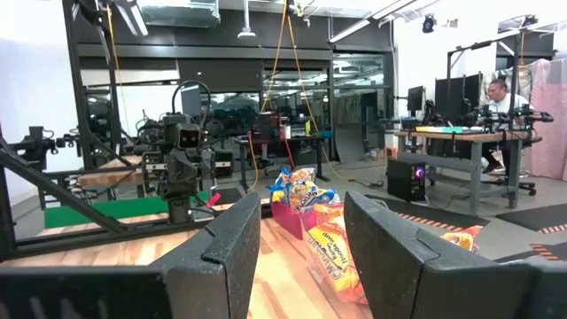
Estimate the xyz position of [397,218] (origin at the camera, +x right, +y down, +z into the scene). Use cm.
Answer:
(3.2, 1.7, 8.0)

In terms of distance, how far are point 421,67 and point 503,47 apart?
121.9cm

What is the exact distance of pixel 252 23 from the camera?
497.2cm

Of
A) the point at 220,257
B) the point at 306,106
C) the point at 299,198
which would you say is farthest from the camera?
the point at 306,106

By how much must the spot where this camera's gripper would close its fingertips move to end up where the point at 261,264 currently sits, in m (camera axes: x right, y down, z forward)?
(-0.048, 0.181, 0.434)

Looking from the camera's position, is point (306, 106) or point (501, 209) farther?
point (306, 106)

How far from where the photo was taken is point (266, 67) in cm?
508.5

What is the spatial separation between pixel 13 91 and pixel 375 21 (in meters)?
5.664

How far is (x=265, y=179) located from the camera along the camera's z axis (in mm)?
4748

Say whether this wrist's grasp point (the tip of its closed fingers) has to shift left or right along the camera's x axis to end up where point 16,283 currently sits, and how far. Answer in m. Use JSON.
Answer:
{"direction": "left", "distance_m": 0.043}

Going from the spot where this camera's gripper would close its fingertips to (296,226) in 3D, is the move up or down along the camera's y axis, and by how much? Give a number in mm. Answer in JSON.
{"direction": "down", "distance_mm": 134}

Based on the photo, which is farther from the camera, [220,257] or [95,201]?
[95,201]

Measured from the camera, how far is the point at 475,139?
2.803 meters

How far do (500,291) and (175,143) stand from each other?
611mm

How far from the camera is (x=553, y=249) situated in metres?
2.199

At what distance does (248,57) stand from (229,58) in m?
0.336

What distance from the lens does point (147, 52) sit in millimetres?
4447

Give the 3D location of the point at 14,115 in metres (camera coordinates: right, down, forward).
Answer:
(-2.476, -0.395, 2.653)

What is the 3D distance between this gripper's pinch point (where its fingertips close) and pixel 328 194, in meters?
0.534

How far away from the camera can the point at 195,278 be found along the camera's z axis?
0.152 ft

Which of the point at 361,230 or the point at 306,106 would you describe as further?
the point at 306,106

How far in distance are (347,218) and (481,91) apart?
179.66 inches

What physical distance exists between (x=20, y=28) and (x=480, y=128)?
467.9cm

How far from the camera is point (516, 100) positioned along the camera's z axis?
3.262m

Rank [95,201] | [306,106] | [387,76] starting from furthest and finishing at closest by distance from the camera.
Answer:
[387,76], [306,106], [95,201]

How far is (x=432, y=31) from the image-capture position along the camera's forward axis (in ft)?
16.367

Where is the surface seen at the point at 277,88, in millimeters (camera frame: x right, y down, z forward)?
(-71, -1258, 5197)
